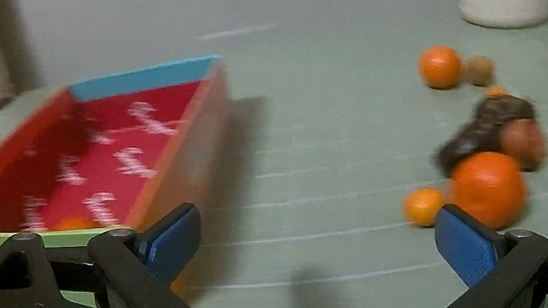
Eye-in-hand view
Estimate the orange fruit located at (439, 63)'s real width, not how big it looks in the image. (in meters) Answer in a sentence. The breadth of the orange fruit located at (439, 63) is about 0.040 m.
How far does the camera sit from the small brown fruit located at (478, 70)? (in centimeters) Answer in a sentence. Seen from the camera, the small brown fruit located at (478, 70) lies at a depth of 36.5 cm.
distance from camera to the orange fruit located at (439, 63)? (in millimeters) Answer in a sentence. The orange fruit located at (439, 63) is at a depth of 370 mm.
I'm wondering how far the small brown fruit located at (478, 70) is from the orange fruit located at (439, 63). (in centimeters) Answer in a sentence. The vector from the orange fruit located at (439, 63) to the small brown fruit located at (478, 70) has a length of 3.6 cm.
